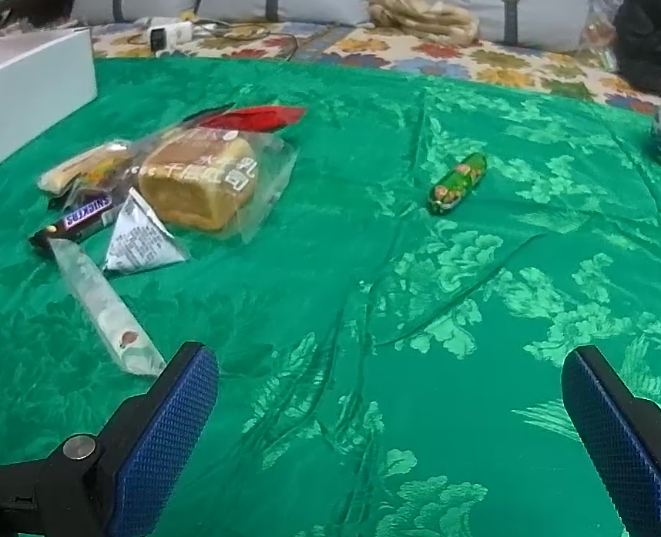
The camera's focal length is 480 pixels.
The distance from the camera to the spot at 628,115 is 0.59 metres.
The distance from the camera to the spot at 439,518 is 0.18 metres.
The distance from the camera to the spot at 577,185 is 0.41 metres.
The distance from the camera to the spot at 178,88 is 0.61 metres.
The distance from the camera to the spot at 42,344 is 0.25 metres.
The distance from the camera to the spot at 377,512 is 0.19 metres.
